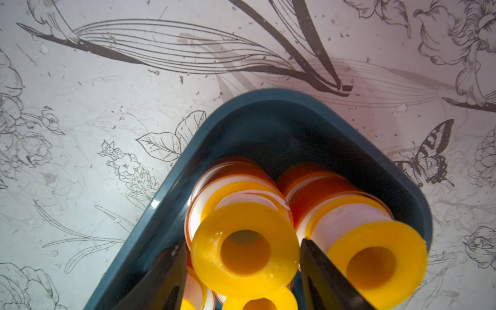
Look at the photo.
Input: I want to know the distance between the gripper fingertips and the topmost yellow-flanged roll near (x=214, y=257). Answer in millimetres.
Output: 19
